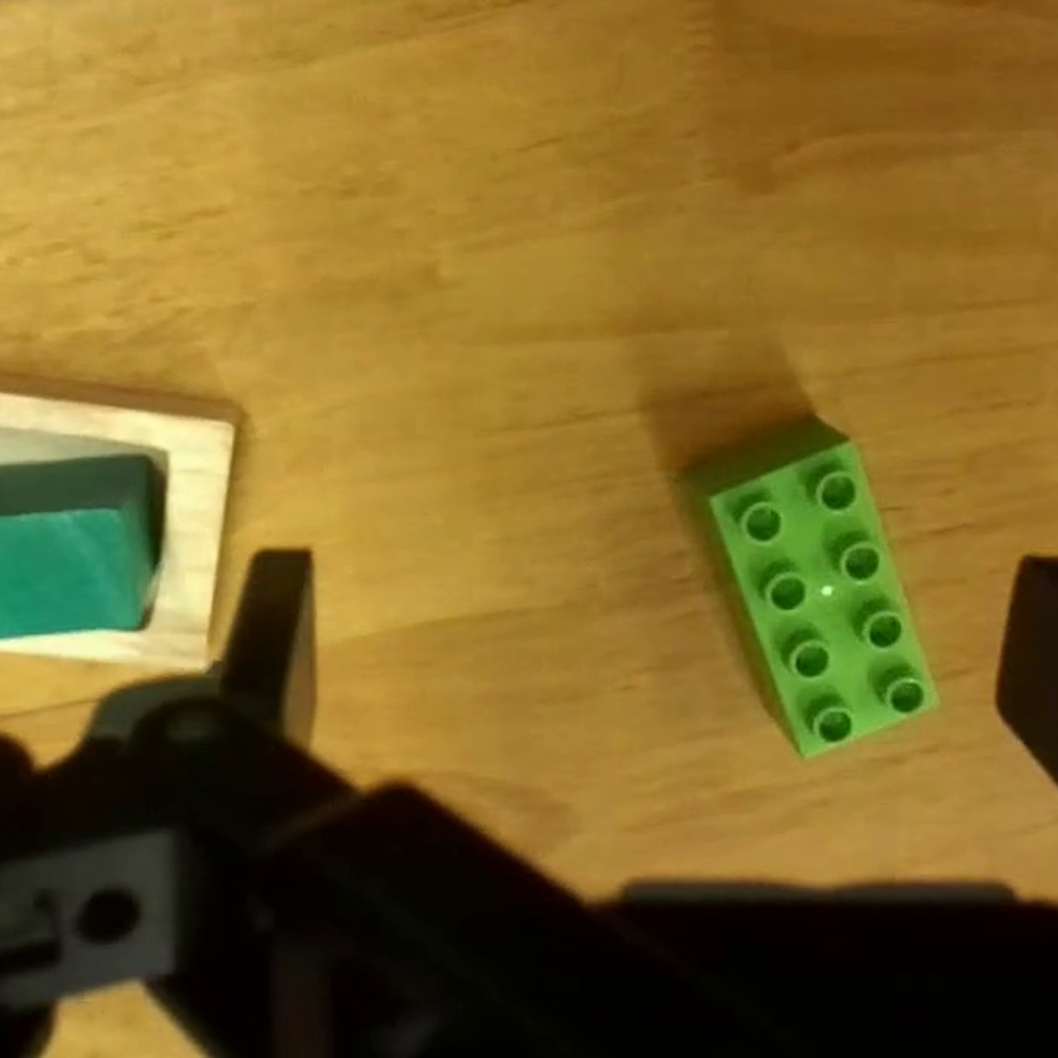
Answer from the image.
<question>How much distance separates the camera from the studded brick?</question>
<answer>The depth at the studded brick is 10.4 inches.</answer>
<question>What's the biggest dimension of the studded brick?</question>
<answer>Tip to tip, the studded brick measures about 2.6 inches.</answer>
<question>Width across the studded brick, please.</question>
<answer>The width of the studded brick is 1.2 inches.</answer>
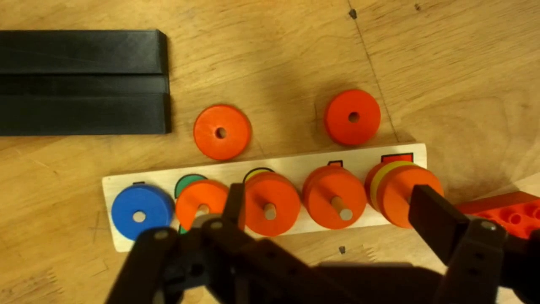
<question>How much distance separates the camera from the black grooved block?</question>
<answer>The depth at the black grooved block is 7.4 inches.</answer>
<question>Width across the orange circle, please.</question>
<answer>The width of the orange circle is 1.6 inches.</answer>
